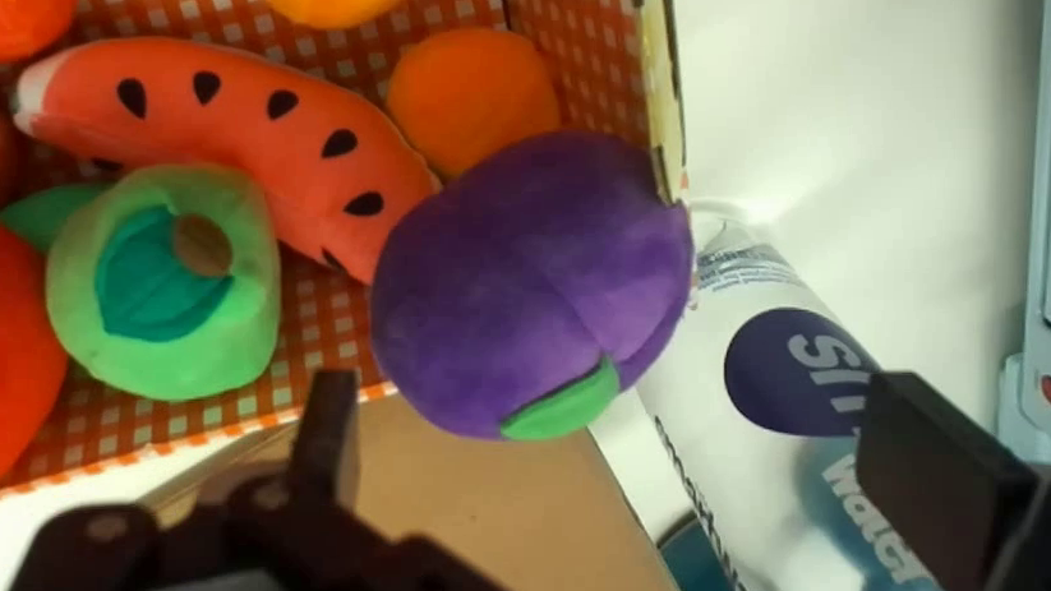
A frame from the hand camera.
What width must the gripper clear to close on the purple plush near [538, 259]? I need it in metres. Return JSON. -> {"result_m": 0.075}
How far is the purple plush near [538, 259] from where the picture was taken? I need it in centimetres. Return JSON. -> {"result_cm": 20.7}
